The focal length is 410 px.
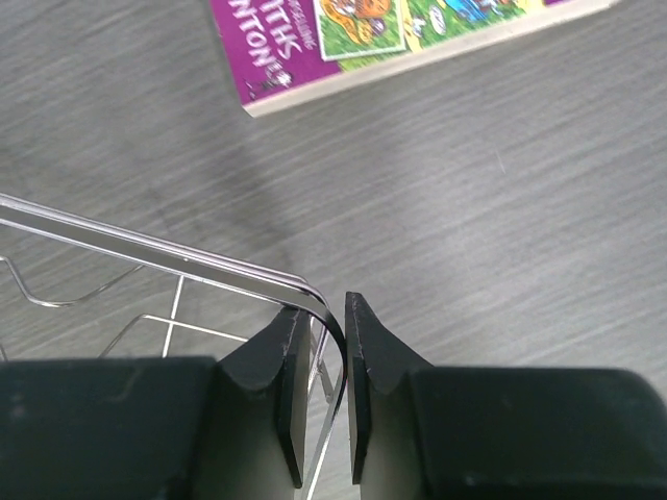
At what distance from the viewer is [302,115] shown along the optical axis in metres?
0.22

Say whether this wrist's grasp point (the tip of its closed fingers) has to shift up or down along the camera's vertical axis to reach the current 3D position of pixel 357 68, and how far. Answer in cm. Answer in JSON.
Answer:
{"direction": "up", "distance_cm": 10.1}

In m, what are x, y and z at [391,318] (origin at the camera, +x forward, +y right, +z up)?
(0.243, 0.033, -0.041)

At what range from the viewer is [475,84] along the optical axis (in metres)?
0.22

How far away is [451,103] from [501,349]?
0.487 feet

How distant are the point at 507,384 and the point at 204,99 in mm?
223

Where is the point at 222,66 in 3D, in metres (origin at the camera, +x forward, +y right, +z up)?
(0.215, -0.060, 0.097)

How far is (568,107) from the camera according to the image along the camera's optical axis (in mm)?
222

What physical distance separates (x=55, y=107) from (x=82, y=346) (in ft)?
0.45

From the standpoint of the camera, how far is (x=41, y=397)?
1.26 inches

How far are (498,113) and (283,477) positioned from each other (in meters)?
0.21

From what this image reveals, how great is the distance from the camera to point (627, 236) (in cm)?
23.7

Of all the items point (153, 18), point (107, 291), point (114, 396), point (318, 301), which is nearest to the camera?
point (114, 396)

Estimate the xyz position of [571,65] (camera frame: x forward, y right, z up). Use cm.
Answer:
(21.8, 12.8, 10.0)

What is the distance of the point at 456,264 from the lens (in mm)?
238

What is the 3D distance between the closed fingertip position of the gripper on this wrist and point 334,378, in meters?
0.12

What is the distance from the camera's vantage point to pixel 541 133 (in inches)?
8.84

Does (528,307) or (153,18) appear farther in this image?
(528,307)

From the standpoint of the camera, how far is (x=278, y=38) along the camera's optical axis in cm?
18.7

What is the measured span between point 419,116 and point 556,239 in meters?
0.11

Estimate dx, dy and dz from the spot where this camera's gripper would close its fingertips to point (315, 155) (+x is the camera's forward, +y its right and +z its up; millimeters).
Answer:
(75, -8, 70)

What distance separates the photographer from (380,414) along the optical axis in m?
0.05

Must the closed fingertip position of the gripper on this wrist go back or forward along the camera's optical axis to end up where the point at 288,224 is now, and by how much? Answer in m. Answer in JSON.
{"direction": "forward", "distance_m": 0.082}

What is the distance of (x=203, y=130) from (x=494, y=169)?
0.16 meters

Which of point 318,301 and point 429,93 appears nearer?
point 318,301

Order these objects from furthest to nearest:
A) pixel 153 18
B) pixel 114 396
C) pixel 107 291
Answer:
1. pixel 107 291
2. pixel 153 18
3. pixel 114 396
